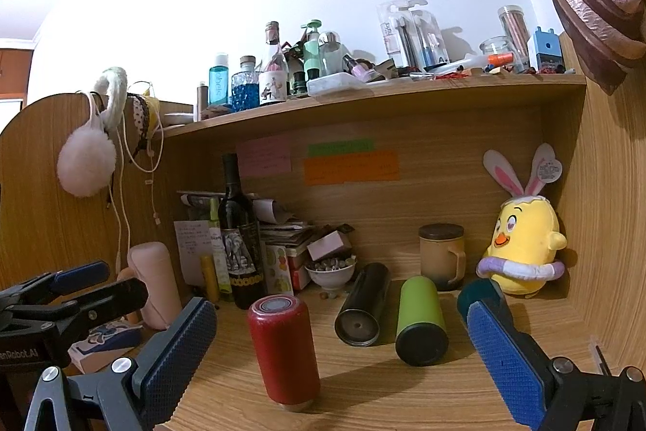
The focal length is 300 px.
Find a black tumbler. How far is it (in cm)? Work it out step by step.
Pixel: (361, 312)
Edges: (345, 300), (383, 308)
Size in pixels = √((383 − 345)² + (308 − 300)²) = 39 px
Physical size ≈ 5.7 cm
Depth = focal length × physical size ÷ size in pixels = 300 × 5.7 ÷ 39 = 43.8 cm
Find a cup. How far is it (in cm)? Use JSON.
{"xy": [442, 242], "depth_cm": 52.4}
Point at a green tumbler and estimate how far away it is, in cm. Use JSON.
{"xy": [420, 340], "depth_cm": 33.4}
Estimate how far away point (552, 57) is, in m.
0.341
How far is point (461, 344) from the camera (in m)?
0.372
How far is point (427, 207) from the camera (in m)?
0.612
